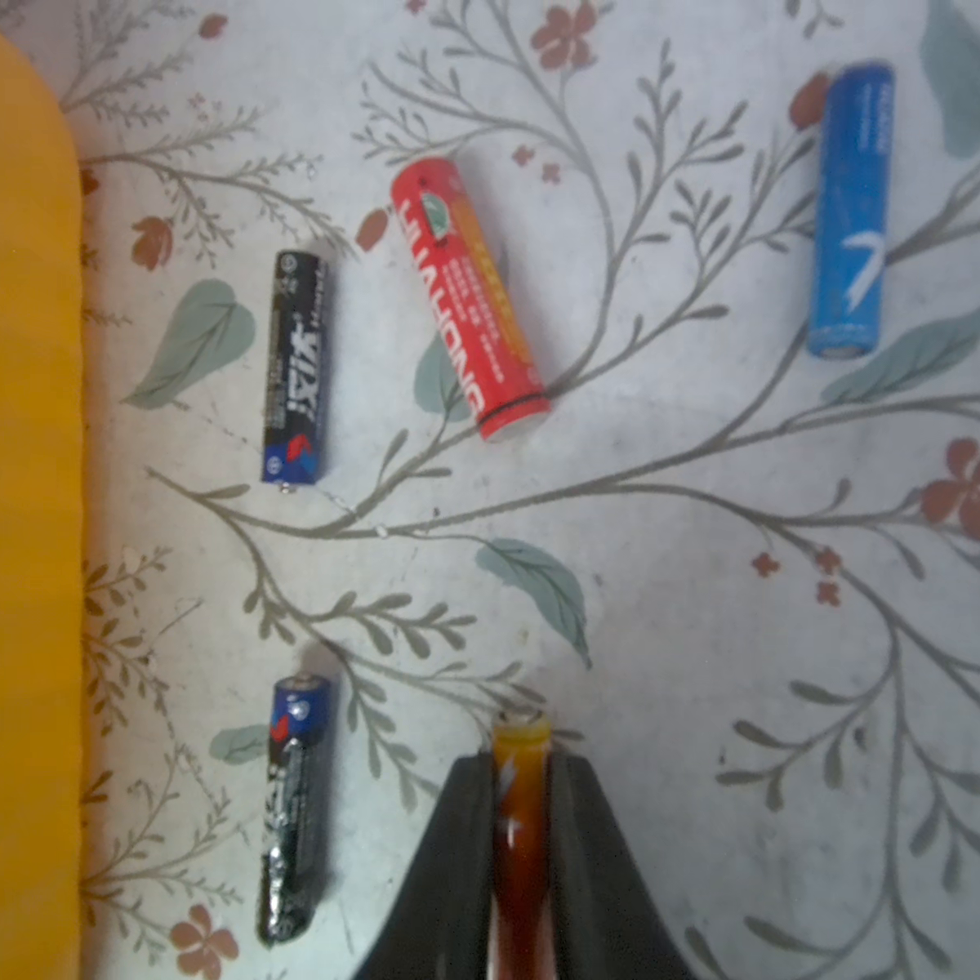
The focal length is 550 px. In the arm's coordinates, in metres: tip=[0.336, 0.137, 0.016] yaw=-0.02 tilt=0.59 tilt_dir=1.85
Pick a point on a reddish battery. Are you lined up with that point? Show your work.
Reddish battery: at (486, 345)
Spot straight below the gripper: (523, 792)
Error right in the image: about -0.005 m
Error up in the image: about 0.072 m
Image right, in the arm's axes = (cos(yaw), sin(yaw)) = (cos(-0.02), sin(-0.02)) = (1.000, -0.020)
Image up, in the arm's axes = (-sin(yaw), cos(yaw)) = (0.020, 1.000)
Move = error right * image right + error up * image up = -0.005 * (1.000, -0.020) + 0.072 * (0.020, 1.000) = (-0.004, 0.072) m
New position = tip + move = (0.336, 0.137) + (-0.004, 0.072) = (0.332, 0.209) m
Length of the move = sqrt((-0.004)^2 + 0.072^2) = 0.072 m
Lined up (within 0.02 m)? 0.072 >= 0.02, so no
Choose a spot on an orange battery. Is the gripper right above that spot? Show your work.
Orange battery: at (523, 732)
Spot straight below the gripper: (523, 792)
Error right in the image: about 0.000 m
Error up in the image: about 0.010 m
Image right, in the arm's axes = (cos(yaw), sin(yaw)) = (cos(-0.02), sin(-0.02)) = (1.000, -0.020)
Image up, in the arm's axes = (-sin(yaw), cos(yaw)) = (0.020, 1.000)
Move = error right * image right + error up * image up = 0.000 * (1.000, -0.020) + 0.010 * (0.020, 1.000) = (0.000, 0.010) m
New position = tip + move = (0.336, 0.137) + (0.000, 0.010) = (0.336, 0.147) m
Length of the move = sqrt(0.000^2 + 0.010^2) = 0.010 m
Lined up (within 0.02 m)? 0.010 < 0.02, so yes
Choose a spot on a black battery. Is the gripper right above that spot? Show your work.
Black battery: at (295, 393)
Spot straight below the gripper: (523, 792)
Error right in the image: about -0.043 m
Error up in the image: about 0.066 m
Image right, in the arm's axes = (cos(yaw), sin(yaw)) = (cos(-0.02), sin(-0.02)) = (1.000, -0.020)
Image up, in the arm's axes = (-sin(yaw), cos(yaw)) = (0.020, 1.000)
Move = error right * image right + error up * image up = -0.043 * (1.000, -0.020) + 0.066 * (0.020, 1.000) = (-0.042, 0.067) m
New position = tip + move = (0.336, 0.137) + (-0.042, 0.067) = (0.294, 0.204) m
Length of the move = sqrt((-0.042)^2 + 0.067^2) = 0.079 m
Lined up (within 0.02 m)? 0.079 >= 0.02, so no
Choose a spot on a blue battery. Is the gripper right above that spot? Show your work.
Blue battery: at (856, 124)
Spot straight below the gripper: (523, 792)
Error right in the image: about 0.055 m
Error up in the image: about 0.104 m
Image right, in the arm's axes = (cos(yaw), sin(yaw)) = (cos(-0.02), sin(-0.02)) = (1.000, -0.020)
Image up, in the arm's axes = (-sin(yaw), cos(yaw)) = (0.020, 1.000)
Move = error right * image right + error up * image up = 0.055 * (1.000, -0.020) + 0.104 * (0.020, 1.000) = (0.057, 0.103) m
New position = tip + move = (0.336, 0.137) + (0.057, 0.103) = (0.393, 0.240) m
Length of the move = sqrt(0.057^2 + 0.103^2) = 0.118 m
Lined up (within 0.02 m)? 0.118 >= 0.02, so no
